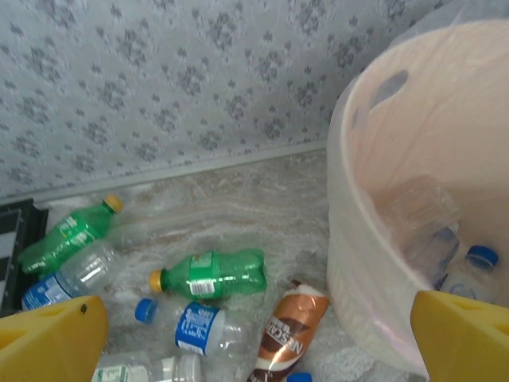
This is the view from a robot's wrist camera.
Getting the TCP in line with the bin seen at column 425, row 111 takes 17.3 centimetres right and 1.1 centimetres up.
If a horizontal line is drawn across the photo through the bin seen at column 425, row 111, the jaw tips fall below it.
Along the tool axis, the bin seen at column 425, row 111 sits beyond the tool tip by 25.0 centimetres.
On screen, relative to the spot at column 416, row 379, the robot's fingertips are higher.
